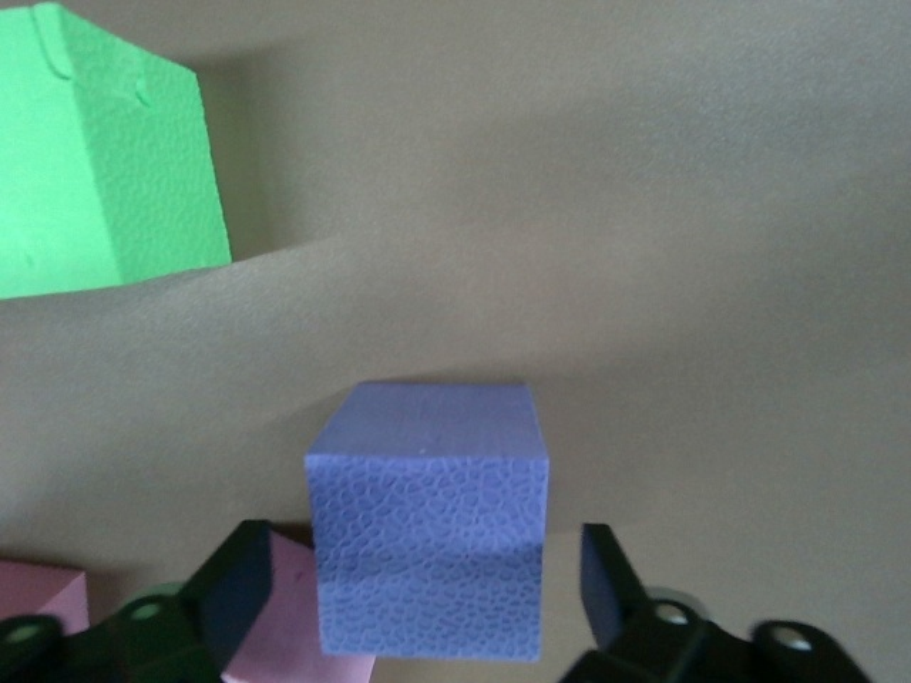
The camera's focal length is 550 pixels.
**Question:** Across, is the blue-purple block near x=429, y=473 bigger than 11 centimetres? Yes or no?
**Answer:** No

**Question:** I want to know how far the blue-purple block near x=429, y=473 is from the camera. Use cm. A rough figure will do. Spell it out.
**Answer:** Thirteen centimetres

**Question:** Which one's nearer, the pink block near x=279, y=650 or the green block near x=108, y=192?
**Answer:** The green block

